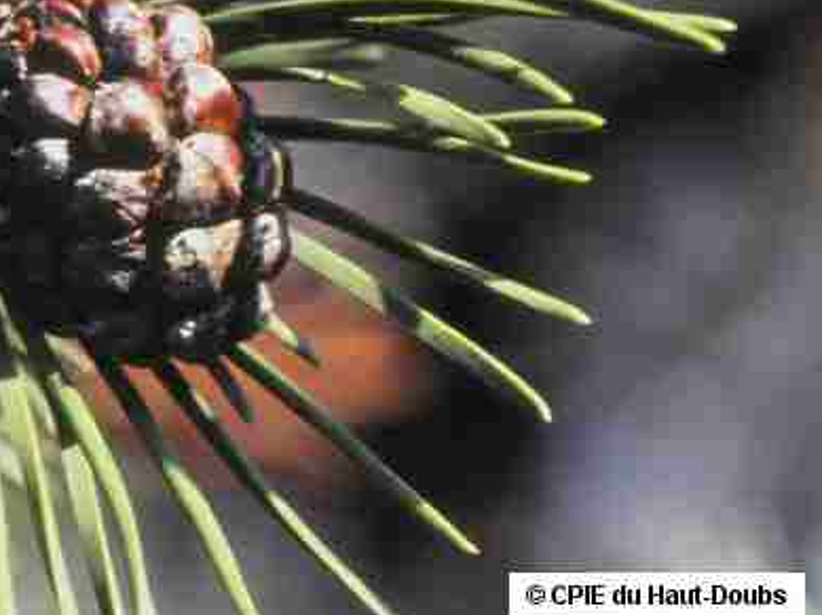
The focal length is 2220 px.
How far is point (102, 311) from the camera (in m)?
0.17
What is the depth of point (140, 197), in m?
0.17
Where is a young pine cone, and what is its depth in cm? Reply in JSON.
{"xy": [119, 176], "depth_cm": 17.0}
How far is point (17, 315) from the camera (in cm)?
18.2
